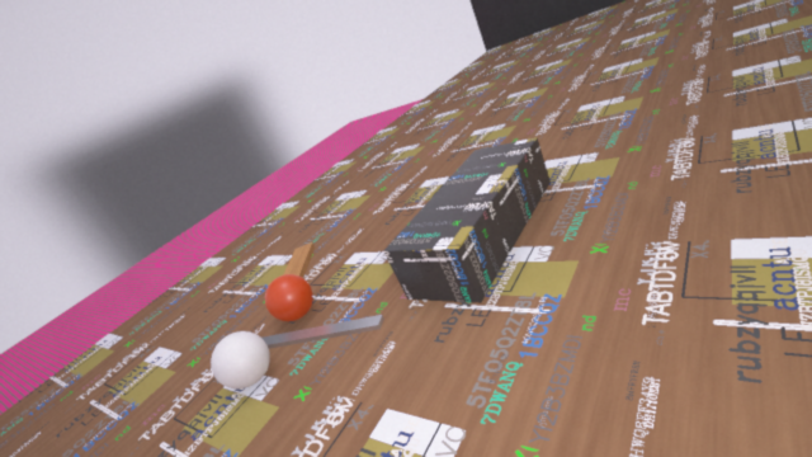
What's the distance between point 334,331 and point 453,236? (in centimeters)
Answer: 16.9
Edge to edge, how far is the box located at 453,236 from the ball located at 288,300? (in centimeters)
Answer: 12.4
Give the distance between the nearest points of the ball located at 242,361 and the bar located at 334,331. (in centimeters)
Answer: 2.2
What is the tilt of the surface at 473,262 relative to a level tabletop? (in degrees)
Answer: 90
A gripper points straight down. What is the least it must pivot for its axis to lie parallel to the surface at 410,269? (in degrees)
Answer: 0
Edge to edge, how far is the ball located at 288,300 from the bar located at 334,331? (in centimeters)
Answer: 1.5
